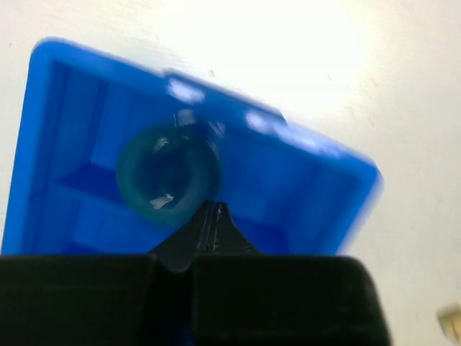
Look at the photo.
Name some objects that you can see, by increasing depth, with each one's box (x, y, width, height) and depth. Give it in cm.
- teal round cup: [117, 126, 105, 98]; 16.1 cm
- blue plastic bin: [2, 39, 378, 215]; 25.0 cm

